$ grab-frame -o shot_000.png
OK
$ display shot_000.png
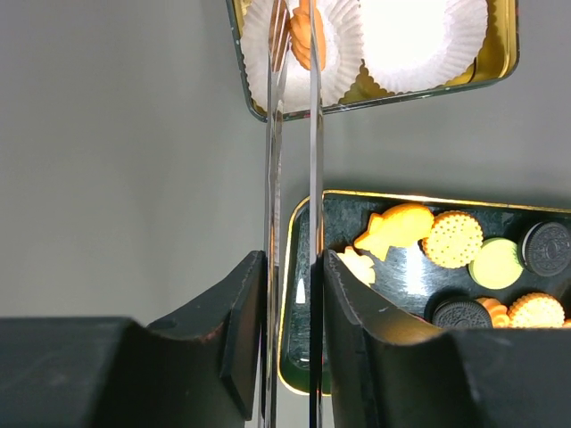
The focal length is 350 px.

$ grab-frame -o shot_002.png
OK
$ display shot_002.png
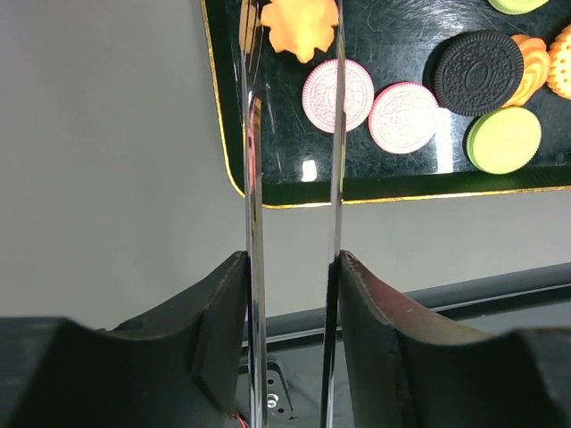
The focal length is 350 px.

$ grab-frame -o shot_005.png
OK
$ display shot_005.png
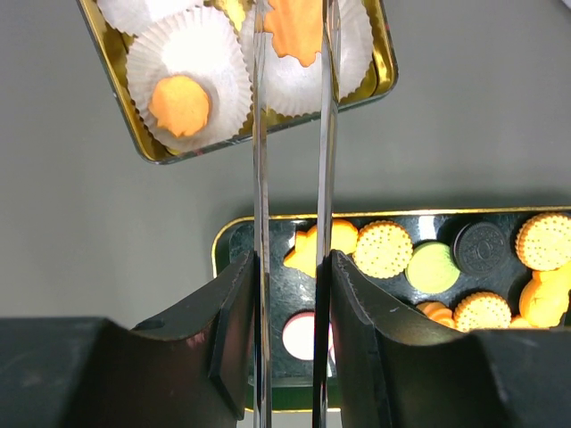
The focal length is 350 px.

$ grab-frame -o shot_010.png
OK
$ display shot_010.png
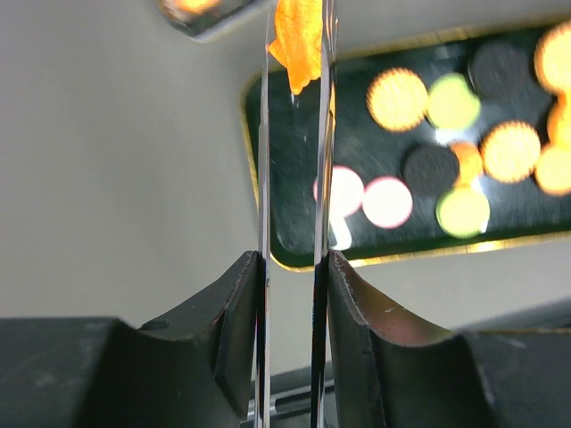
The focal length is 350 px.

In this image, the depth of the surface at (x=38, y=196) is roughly 0.354 meters.
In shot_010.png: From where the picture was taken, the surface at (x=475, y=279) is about 0.343 meters away.
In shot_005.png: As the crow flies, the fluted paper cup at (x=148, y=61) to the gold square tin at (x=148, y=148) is 0.060 meters.
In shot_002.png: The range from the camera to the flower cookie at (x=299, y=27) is 0.194 meters.
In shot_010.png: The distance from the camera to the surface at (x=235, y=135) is 0.325 meters.
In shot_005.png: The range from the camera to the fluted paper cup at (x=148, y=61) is 0.230 meters.
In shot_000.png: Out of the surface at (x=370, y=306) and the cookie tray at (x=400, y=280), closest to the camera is the surface at (x=370, y=306).
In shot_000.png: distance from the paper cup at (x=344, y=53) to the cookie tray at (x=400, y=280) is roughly 0.187 meters
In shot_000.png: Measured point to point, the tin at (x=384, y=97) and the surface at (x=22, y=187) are 0.284 meters apart.
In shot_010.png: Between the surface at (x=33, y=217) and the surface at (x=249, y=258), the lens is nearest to the surface at (x=249, y=258).
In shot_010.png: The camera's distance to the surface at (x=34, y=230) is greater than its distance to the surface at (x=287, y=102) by 0.053 meters.
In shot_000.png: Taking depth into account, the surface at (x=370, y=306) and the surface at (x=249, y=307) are 0.032 meters apart.
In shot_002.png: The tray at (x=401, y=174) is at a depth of 0.246 meters.
